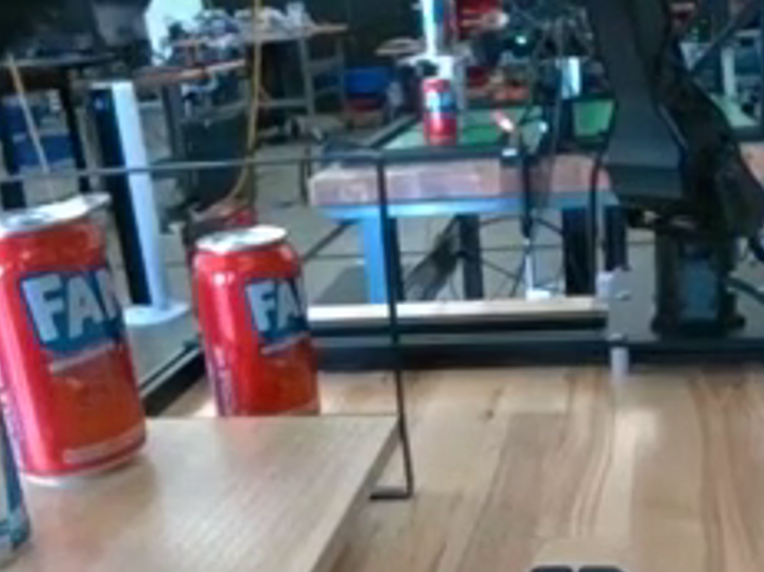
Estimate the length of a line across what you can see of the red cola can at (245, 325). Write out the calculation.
True size ≈ 6.2 cm
Edge pixels: (204, 333), (305, 315)
Size in pixels = √((305 − 204)² + (333 − 315)²) = 103 px
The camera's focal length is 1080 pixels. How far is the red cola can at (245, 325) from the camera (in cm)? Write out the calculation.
Depth = focal length × true size / size in pixels = 1080 × 6.2 / 103 = 65.0 cm
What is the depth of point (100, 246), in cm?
48.6
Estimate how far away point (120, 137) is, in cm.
409.9
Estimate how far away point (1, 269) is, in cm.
46.0
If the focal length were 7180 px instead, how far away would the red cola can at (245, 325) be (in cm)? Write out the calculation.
Depth = focal length × true size / size in pixels = 7180 × 6.2 / 103 = 432.2 cm
